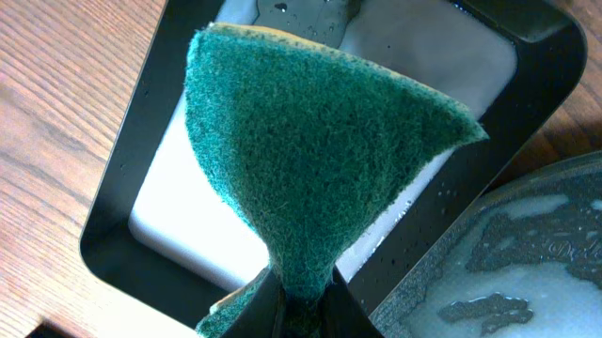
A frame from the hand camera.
Which of the spot at pixel 497,168 and the spot at pixel 36,281 is at the greater distance from the camera? Answer: The spot at pixel 36,281, I'd say.
Estimate the camera's range to the spot at pixel 372,89. Answer: The spot at pixel 372,89 sits about 69 mm away.
How far into the scene is the spot at pixel 270,100, counting from the camera? Answer: The depth is 69 mm.
Looking at this photo, what's the depth of the spot at pixel 549,126? Answer: Somewhere near 189 mm.
